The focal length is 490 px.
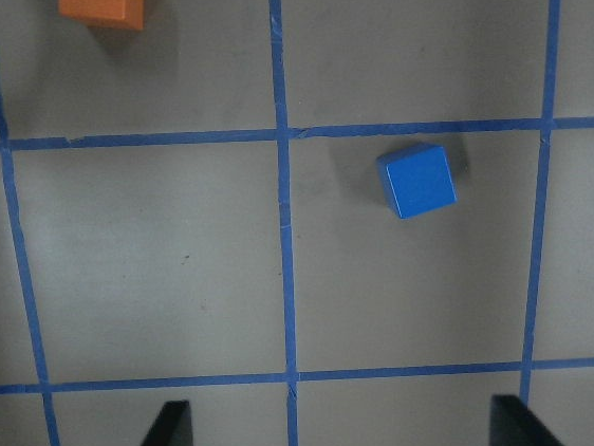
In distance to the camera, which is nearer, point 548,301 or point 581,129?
point 581,129

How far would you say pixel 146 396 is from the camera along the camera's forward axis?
1.621 ft

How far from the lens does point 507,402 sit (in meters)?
0.135

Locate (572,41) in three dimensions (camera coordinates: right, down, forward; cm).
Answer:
(24.0, -15.8, 42.8)

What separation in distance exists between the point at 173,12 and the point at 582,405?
553 mm

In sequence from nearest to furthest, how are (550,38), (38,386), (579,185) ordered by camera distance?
(550,38), (579,185), (38,386)

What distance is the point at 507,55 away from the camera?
0.430 m

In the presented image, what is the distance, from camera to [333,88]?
1.421ft

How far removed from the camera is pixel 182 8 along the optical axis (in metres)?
0.417

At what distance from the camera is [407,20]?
42.2 centimetres

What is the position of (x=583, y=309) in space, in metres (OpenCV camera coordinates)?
(0.285, 0.085, 0.483)

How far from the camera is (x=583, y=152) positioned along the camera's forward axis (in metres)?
0.449

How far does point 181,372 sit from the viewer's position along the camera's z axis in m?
0.489

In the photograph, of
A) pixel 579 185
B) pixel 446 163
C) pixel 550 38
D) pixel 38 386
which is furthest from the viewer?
pixel 38 386

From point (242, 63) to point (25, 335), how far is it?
33.2 cm

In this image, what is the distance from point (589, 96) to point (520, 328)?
22.7 cm

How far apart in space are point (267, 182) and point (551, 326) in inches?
12.41

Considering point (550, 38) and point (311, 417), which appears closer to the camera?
point (550, 38)

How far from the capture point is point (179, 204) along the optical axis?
1.484 feet

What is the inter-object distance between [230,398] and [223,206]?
19.8 centimetres

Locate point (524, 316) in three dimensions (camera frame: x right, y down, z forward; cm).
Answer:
(22.5, 9.3, 48.3)

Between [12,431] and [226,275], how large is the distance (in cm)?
28.0

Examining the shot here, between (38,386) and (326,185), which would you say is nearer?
(326,185)
